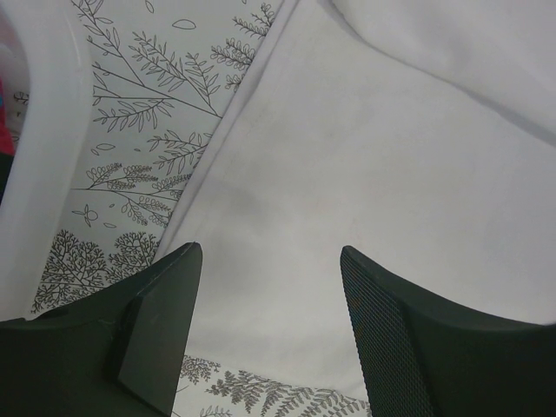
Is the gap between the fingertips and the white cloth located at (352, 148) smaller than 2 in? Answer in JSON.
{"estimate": false}

